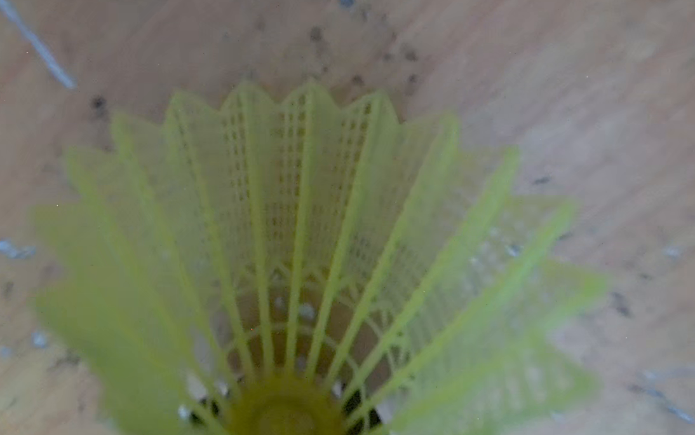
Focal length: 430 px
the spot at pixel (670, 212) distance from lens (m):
0.095
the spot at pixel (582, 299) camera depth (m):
0.099
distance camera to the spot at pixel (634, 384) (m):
0.107
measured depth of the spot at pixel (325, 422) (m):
0.089
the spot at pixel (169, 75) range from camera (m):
0.080
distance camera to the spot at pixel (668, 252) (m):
0.098
